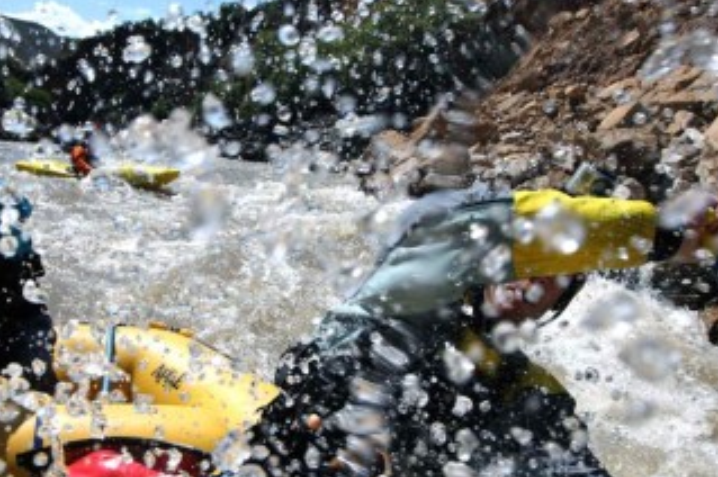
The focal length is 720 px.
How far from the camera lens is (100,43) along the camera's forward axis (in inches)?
2865

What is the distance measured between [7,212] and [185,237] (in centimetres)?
494

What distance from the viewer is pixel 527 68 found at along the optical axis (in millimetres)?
16319

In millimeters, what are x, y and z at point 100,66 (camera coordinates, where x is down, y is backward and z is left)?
(-16544, -69444, 25091)

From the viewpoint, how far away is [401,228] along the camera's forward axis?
2.78 m

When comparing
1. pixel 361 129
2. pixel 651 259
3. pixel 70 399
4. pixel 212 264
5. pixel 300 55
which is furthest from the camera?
pixel 300 55

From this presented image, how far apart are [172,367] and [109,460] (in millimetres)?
968

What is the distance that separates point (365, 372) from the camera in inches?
104

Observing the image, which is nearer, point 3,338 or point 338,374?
point 338,374

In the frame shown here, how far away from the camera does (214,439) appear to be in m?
2.91

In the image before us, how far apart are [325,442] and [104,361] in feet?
5.45

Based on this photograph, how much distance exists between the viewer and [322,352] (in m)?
2.69

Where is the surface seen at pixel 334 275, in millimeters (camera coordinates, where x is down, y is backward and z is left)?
(375, -7138, 258)

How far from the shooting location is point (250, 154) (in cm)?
3191

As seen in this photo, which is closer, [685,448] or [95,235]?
[685,448]

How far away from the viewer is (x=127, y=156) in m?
15.5

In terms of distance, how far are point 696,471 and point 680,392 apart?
2.92 ft

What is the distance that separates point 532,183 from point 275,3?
123ft

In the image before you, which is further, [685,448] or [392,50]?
[392,50]

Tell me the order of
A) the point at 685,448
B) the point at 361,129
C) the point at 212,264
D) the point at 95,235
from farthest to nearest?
the point at 361,129 → the point at 95,235 → the point at 212,264 → the point at 685,448

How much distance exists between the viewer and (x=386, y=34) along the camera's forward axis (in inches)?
1268

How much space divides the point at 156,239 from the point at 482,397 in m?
6.50

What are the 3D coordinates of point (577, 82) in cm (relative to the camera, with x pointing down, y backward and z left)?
(-284, -1376, -396)
